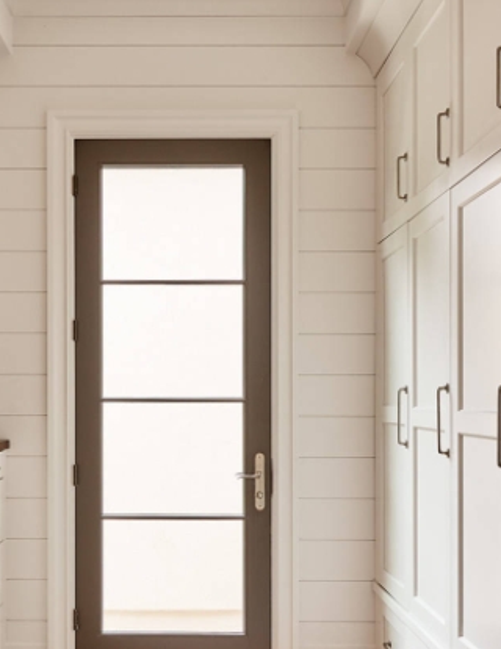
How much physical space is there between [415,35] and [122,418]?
5.71 feet

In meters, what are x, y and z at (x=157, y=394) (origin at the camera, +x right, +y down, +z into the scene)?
(-0.37, 0.28, 3.64)

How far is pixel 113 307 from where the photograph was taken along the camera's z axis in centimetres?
365

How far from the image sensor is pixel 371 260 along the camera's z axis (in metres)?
3.67

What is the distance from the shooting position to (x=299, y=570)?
3595mm

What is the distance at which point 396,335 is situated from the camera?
10.9ft

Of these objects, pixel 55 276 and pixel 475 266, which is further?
pixel 55 276

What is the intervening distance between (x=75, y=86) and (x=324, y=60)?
0.97 m

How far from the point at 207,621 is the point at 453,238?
6.07 feet

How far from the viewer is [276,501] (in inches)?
142

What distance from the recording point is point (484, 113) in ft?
7.87

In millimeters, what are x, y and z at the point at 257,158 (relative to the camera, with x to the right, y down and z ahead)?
(25, -648, 3703)

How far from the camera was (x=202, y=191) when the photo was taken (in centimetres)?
370

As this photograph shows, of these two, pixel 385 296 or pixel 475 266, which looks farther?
pixel 385 296

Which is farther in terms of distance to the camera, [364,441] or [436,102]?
[364,441]

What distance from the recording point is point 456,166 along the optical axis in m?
2.62

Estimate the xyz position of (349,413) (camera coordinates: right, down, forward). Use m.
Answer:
(0.38, 0.35, 3.64)

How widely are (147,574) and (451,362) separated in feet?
5.26

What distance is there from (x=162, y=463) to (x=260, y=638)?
78 centimetres

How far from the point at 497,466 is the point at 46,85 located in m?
2.32

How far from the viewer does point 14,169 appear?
3.60 meters
